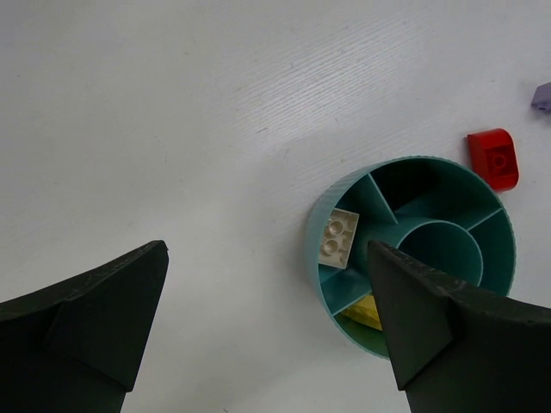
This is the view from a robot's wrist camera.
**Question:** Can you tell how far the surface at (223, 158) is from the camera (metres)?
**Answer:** Its depth is about 0.317 metres.

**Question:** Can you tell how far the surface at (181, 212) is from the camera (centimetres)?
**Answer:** 31.6 centimetres from the camera.

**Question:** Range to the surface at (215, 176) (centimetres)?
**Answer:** It's 31.7 centimetres away.

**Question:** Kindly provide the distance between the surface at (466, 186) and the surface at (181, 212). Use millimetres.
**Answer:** Estimated: 242 millimetres.

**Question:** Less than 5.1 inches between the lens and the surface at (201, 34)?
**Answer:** Nope

